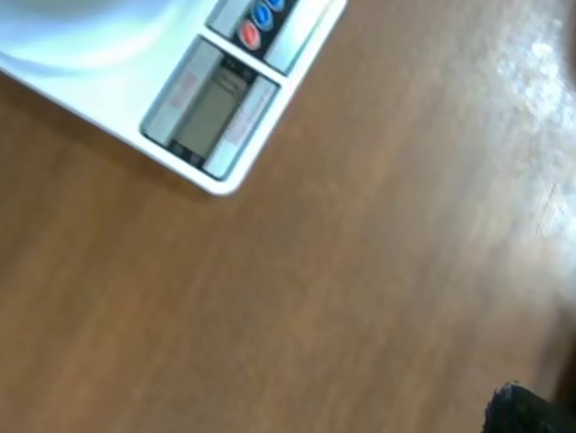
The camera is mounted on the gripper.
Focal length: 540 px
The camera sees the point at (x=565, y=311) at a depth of 33.2 cm.
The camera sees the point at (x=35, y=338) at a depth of 28.8 cm.
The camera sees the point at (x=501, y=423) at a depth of 9.8 cm.
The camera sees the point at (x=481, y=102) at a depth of 34.7 cm.
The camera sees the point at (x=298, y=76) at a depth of 32.1 cm.
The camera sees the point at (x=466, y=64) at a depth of 35.0 cm.
